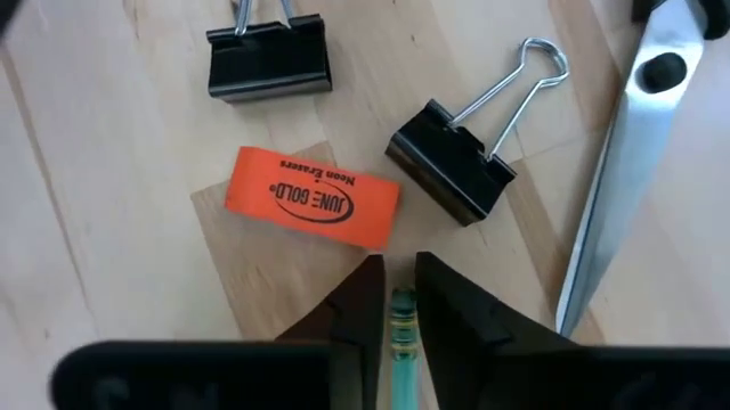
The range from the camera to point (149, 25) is 9.7 centimeters.
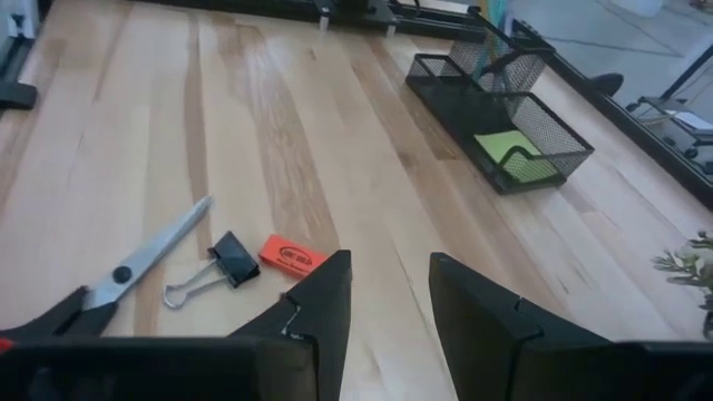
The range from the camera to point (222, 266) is 23.0 centimeters.
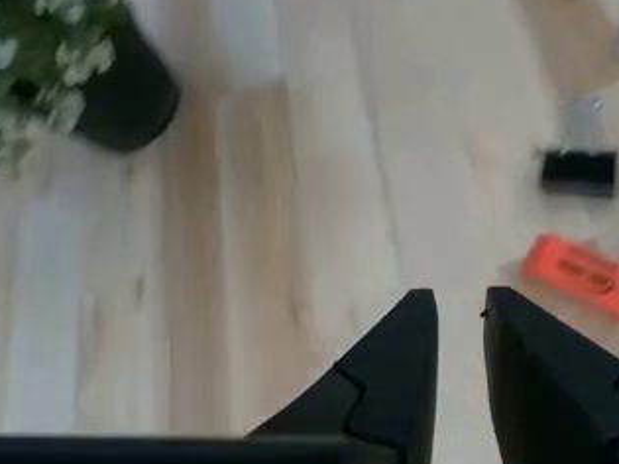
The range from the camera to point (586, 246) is 26.2 centimeters.
